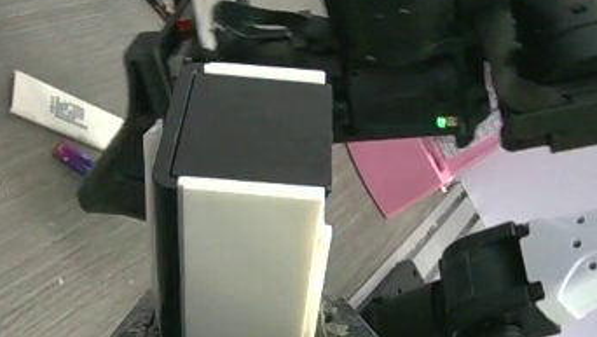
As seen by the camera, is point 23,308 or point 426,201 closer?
point 23,308

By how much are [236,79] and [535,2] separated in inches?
9.43

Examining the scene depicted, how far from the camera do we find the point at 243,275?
105mm

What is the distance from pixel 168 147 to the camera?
10.1 cm

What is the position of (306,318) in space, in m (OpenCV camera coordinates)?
(0.001, 0.022, 0.111)

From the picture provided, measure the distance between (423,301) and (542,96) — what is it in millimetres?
303

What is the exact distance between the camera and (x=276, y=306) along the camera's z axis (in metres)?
0.108

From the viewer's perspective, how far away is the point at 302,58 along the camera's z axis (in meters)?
0.342

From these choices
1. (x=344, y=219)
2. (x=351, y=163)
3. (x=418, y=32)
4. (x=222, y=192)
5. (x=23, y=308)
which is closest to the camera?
(x=222, y=192)

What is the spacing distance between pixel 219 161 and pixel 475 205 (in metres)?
0.816

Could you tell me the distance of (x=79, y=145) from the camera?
0.456 meters

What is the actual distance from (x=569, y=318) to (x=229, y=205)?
46.9cm

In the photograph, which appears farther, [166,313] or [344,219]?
[344,219]

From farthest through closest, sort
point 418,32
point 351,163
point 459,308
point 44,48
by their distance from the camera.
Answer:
point 351,163
point 459,308
point 44,48
point 418,32

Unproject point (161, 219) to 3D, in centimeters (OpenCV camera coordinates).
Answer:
(-1.8, 0.7, 10.0)

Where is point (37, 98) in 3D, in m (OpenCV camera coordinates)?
(-0.154, -0.041, 0.441)

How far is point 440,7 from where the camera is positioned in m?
0.291

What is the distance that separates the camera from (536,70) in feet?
1.017

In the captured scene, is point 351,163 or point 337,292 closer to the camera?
point 337,292

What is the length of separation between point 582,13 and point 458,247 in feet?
0.916

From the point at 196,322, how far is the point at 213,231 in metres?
0.019

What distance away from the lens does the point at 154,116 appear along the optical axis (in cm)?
34.9

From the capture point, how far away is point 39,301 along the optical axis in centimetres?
38.9
